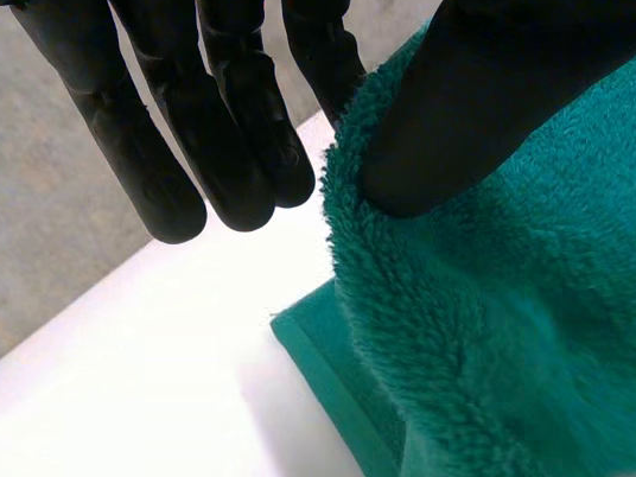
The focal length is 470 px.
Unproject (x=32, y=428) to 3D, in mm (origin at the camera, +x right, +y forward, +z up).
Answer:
(-260, 412, -174)

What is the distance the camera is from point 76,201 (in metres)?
0.573

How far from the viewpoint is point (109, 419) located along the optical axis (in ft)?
1.185

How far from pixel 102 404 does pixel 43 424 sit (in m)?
0.075

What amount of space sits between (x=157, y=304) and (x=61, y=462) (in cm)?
16.9

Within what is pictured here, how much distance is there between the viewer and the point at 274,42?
0.621 m

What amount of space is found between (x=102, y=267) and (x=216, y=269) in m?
0.229

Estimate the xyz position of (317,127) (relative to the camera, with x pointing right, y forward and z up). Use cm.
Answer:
(-0.1, 62.6, 14.9)

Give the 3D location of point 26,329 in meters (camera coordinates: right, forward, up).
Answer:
(-0.383, 0.592, -0.119)

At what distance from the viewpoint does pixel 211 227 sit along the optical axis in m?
0.558

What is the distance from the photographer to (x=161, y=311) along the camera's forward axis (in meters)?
0.463

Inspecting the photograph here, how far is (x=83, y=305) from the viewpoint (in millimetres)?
578

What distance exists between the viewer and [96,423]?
14.39 inches

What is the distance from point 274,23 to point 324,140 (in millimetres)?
181

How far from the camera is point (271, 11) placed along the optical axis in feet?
1.990

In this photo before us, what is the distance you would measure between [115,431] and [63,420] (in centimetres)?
8.6

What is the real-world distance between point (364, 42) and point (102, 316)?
51.3cm

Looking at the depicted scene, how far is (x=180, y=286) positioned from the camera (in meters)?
0.484
